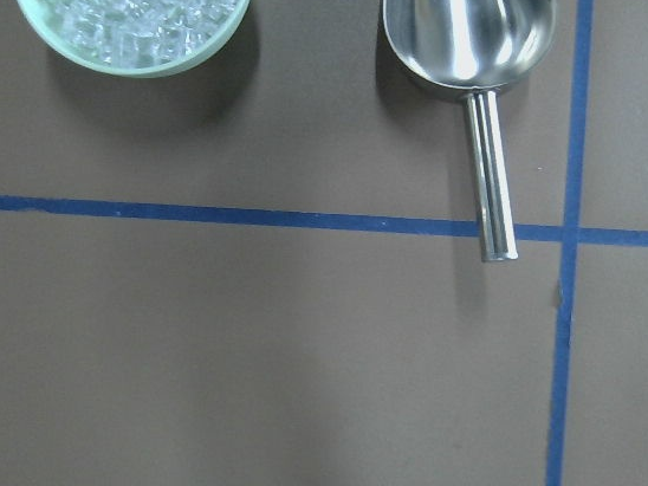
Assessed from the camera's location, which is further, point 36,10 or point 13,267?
point 13,267

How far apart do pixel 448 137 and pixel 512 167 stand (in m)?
0.04

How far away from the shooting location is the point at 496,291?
345mm

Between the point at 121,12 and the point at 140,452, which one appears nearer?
the point at 121,12

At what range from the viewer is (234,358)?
352mm

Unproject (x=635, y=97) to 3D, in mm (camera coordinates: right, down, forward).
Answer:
(198, -93, 340)

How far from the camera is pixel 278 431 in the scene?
0.35m

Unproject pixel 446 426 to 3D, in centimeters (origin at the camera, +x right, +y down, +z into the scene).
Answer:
(7.8, 11.6, 34.6)

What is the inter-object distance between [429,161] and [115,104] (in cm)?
20.5

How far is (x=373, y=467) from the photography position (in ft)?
1.14

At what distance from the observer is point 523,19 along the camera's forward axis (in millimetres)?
322

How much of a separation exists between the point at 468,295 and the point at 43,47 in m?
0.32

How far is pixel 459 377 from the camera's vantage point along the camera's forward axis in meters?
0.35

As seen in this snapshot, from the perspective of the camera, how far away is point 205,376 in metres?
0.35

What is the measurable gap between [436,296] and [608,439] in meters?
0.14

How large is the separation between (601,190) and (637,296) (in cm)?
7.1

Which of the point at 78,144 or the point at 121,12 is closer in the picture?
the point at 121,12

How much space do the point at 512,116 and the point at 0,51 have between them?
33.2cm

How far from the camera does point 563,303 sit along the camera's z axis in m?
0.34

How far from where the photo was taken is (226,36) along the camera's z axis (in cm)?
30.7

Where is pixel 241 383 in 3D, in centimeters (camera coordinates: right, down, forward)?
(-5.2, 9.0, 35.2)
